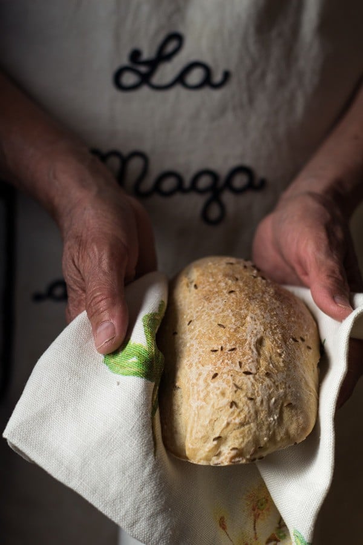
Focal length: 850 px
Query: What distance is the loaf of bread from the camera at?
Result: 57.5 cm
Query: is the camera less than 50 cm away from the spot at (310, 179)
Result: No
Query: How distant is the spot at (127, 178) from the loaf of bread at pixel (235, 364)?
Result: 29.5 cm
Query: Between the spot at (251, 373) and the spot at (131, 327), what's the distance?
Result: 9.6 cm
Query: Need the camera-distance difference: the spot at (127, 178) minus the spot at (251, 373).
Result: 24.1 cm
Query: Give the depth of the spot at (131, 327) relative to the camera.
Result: 61.1 cm
